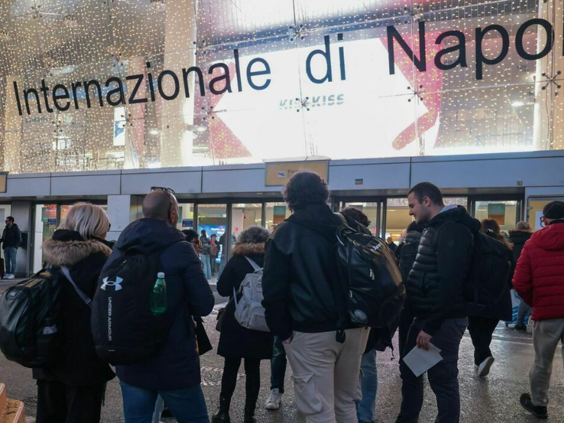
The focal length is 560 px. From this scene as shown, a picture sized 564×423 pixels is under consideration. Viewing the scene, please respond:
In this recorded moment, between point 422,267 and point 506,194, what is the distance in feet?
29.8

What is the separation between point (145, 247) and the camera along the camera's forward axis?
285 centimetres

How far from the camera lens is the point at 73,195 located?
15595 millimetres

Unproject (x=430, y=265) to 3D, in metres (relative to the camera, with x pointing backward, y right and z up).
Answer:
(-3.59, 0.93, -0.34)

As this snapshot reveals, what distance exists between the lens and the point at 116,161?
54.0 feet

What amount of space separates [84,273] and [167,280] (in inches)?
22.5

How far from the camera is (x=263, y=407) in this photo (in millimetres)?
4939

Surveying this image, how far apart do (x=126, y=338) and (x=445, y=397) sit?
2.11 metres

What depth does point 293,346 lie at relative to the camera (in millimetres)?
3014

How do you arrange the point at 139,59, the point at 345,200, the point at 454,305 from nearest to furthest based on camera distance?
the point at 454,305 → the point at 345,200 → the point at 139,59

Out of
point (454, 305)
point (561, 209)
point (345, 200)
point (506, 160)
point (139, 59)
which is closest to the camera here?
point (454, 305)

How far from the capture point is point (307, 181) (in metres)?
3.17

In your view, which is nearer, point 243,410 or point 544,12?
point 243,410

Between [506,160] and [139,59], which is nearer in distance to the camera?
[506,160]

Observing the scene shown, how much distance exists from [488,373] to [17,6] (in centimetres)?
1793

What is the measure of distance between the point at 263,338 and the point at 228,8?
41.4 ft

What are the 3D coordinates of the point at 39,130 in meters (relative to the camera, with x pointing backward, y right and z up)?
(-17.83, -7.85, 2.62)

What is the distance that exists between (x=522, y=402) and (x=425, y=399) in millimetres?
819

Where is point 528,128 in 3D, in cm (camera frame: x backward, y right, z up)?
(-1201, 515, 173)

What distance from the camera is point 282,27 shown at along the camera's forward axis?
1437cm

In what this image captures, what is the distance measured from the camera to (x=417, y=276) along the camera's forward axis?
12.0ft

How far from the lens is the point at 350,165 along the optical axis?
1235 cm
